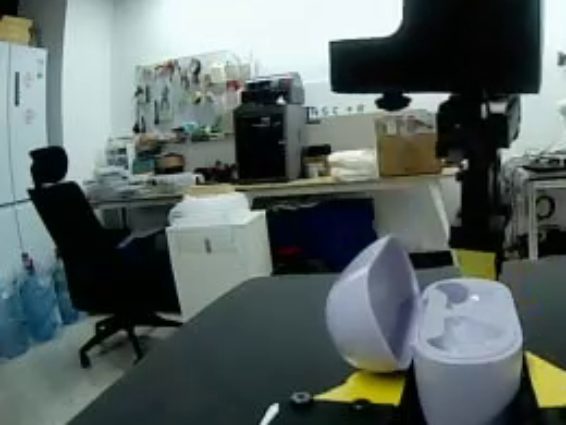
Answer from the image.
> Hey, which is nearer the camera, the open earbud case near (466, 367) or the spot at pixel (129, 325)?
In the comparison between the open earbud case near (466, 367) and the spot at pixel (129, 325), the closer to the camera is the open earbud case near (466, 367).
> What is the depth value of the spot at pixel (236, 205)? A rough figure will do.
The distance between the lens and the spot at pixel (236, 205) is 2.4 metres.
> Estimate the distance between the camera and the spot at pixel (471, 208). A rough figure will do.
The z-distance from the camera to the spot at pixel (471, 208) is 0.2 metres.
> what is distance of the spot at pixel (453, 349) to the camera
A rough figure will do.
From the viewpoint of this photo, the spot at pixel (453, 349) is 0.1 metres away.
